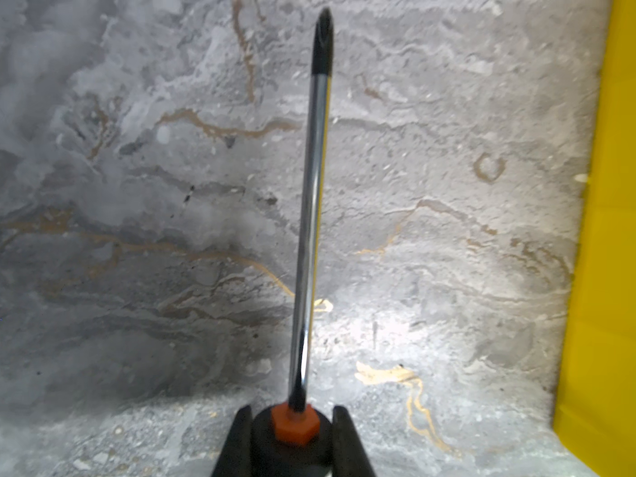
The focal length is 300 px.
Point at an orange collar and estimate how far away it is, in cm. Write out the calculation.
Pixel: (295, 425)
Endpoints: (273, 424), (319, 424)
Apparent size = 319 − 273 = 46 px
Physical size ≈ 1.2 cm
Depth = focal length × physical size / apparent size = 300 × 1.2 / 46 = 7.8 cm
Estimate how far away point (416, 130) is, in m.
0.115
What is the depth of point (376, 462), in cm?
13.8
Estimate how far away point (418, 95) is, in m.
0.113
